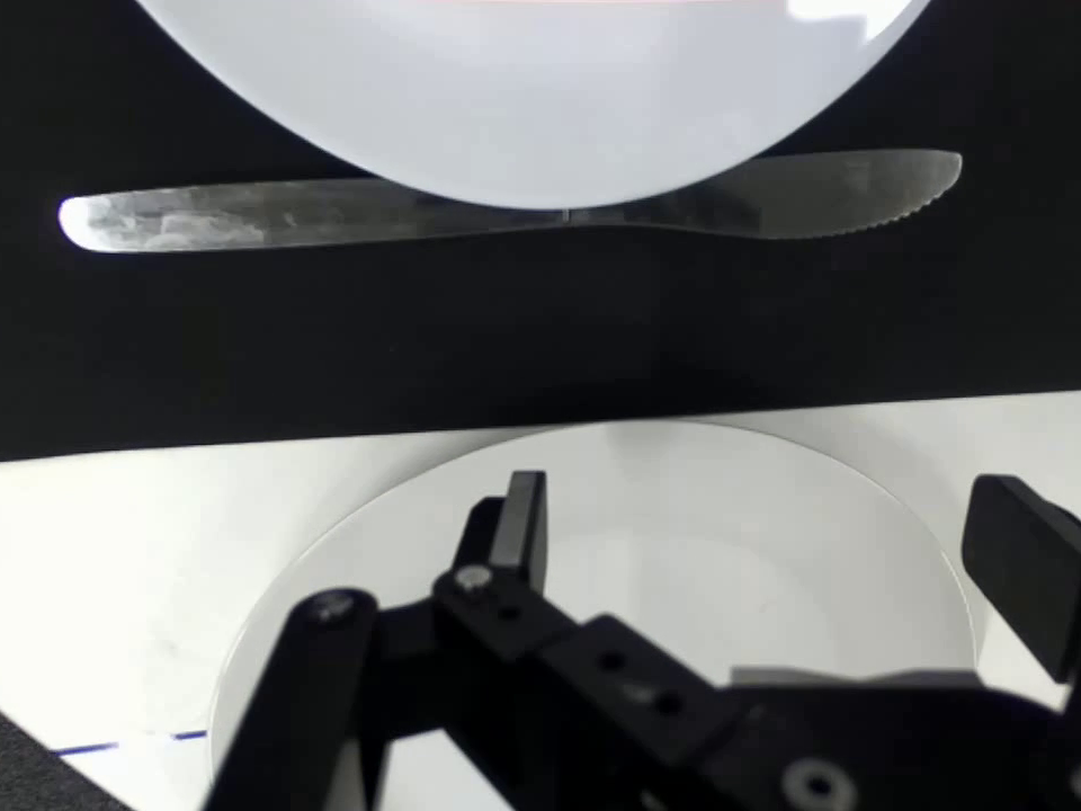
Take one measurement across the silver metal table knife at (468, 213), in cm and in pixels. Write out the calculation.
Real size ≈ 21.6 cm
Edge pixels: (66, 234), (949, 188)
Apparent size = √((949 - 66)² + (234 - 188)²) = 884 px
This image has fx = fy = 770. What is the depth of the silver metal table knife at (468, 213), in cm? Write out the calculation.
Depth = focal length · real size / apparent size = 770 · 21.6 / 884 = 18.8 cm
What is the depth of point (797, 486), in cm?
21.8
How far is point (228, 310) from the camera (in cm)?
19.1
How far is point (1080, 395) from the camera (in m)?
0.240
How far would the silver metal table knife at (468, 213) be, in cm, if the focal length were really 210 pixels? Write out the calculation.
Depth = focal length · real size / apparent size = 210 · 21.6 / 884 = 5.1 cm
